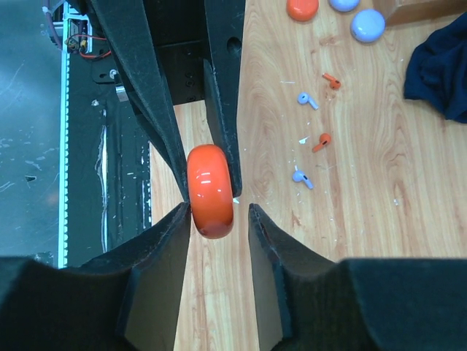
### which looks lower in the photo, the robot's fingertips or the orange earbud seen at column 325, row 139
the robot's fingertips

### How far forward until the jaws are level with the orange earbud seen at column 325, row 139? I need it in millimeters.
224 mm

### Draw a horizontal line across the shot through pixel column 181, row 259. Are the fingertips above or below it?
above

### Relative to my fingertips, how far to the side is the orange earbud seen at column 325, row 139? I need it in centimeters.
14.3 cm right

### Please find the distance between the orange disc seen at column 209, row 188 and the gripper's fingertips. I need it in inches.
1.0 in

